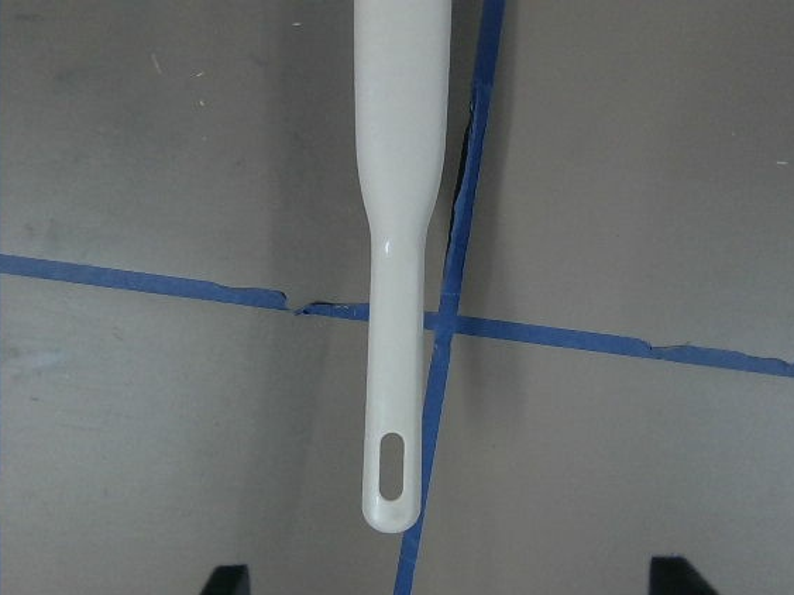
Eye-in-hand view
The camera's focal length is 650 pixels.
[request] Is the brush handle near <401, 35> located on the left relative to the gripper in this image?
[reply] Yes.
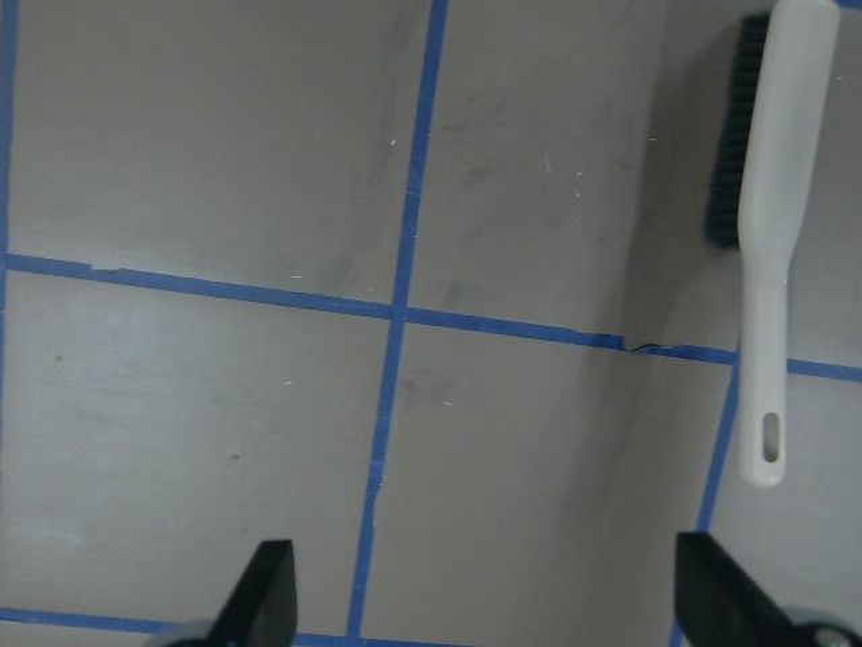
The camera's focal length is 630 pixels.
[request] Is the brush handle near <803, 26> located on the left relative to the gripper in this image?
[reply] No.
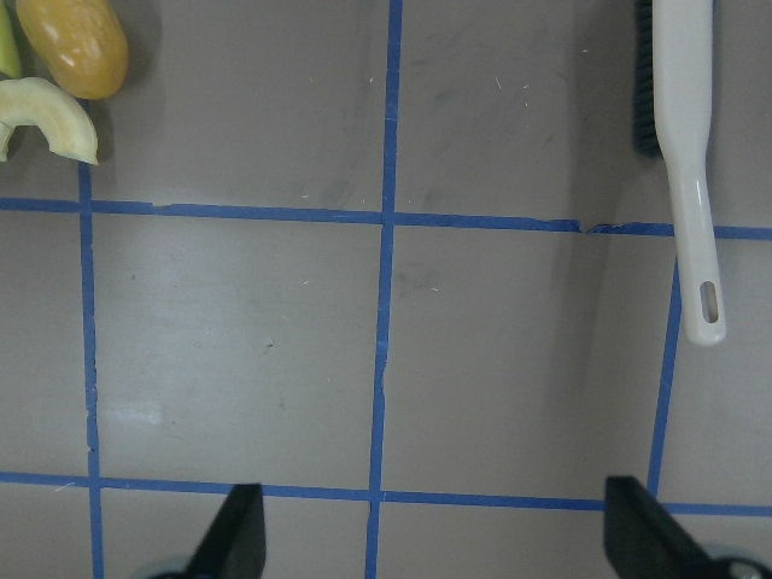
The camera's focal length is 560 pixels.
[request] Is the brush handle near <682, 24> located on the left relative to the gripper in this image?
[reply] No.
